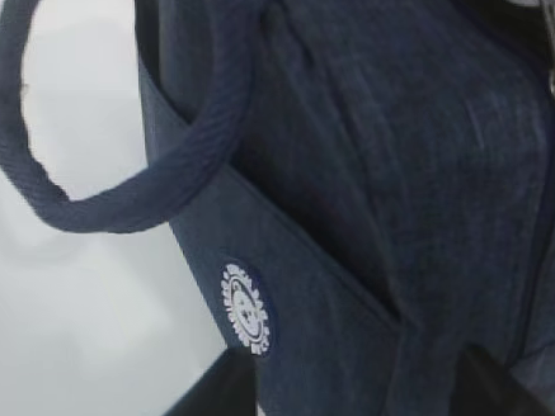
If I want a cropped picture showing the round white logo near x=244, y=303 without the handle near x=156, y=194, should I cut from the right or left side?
left
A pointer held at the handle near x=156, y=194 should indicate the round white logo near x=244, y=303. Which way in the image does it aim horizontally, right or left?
right
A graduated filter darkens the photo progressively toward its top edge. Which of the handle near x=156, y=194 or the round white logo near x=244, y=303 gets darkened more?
the handle
